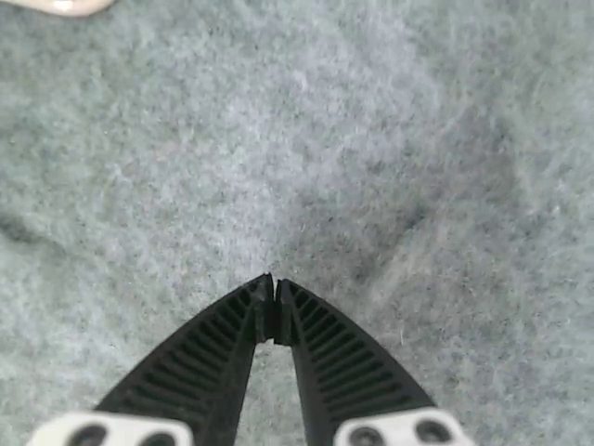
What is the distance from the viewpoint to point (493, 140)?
0.470 feet

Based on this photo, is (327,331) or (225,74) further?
(225,74)

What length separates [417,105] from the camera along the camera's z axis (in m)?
0.140

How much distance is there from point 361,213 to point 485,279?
2.00 inches

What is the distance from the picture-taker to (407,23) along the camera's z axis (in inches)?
5.37

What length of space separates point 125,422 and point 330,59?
115mm

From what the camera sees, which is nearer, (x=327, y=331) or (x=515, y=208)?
(x=327, y=331)

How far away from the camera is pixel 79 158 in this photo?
13.2 cm

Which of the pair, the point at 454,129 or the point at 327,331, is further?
the point at 454,129

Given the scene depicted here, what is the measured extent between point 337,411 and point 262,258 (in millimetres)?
67

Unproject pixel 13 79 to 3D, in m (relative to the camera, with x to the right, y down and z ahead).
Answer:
(-0.089, -0.044, 0.127)

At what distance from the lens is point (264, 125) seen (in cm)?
13.7

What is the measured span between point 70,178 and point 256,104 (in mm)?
63

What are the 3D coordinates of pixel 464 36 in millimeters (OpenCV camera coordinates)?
(52, -61, 138)

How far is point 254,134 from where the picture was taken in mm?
137

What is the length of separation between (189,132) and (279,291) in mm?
58

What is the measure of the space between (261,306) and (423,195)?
6.8 centimetres

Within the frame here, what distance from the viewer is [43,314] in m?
0.136

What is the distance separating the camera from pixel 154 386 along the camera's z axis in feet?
0.280

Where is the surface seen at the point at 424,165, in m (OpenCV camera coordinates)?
(0.040, -0.020, 0.143)

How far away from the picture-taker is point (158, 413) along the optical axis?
7.9 centimetres
